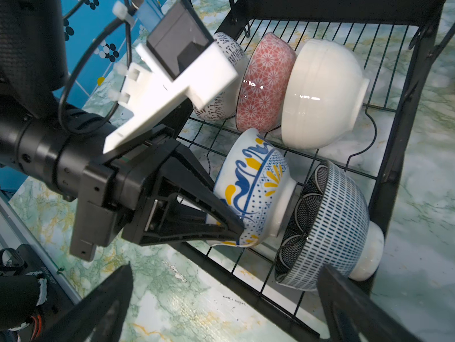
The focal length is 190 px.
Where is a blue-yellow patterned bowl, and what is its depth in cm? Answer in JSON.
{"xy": [255, 182], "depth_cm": 15.4}
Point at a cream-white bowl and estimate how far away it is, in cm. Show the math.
Location: (323, 93)
Opposite edges: (287, 86), (360, 109)
Span in pixels = √((360 − 287)² + (109 − 86)²) = 77 px
Physical span ≈ 7.5 cm
Depth = focal length × physical span ÷ span in pixels = 190 × 7.5 ÷ 77 = 18.5 cm
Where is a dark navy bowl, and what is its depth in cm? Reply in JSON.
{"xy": [329, 224], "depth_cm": 13.5}
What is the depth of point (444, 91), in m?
0.258
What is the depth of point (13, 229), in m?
0.370
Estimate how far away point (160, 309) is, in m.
0.244
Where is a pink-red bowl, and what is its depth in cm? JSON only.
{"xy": [264, 84], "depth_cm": 20.6}
